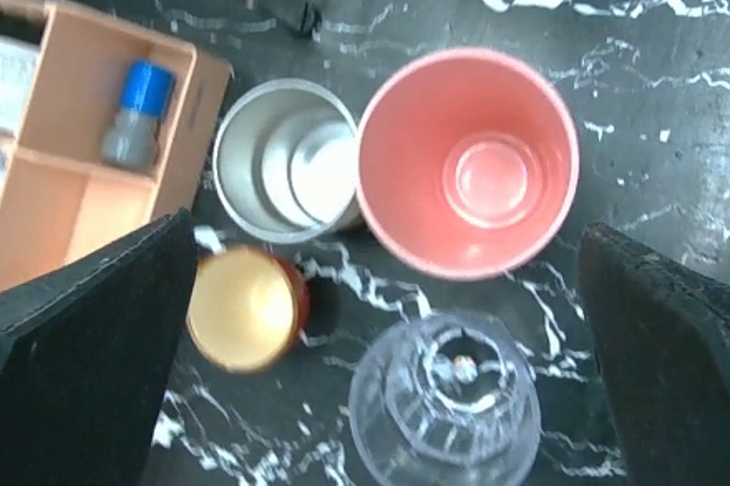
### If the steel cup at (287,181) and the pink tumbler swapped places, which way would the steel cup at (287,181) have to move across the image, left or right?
Right.

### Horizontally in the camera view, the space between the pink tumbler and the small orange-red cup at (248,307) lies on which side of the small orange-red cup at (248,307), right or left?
Right.

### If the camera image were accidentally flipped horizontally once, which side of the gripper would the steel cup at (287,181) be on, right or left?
Right.

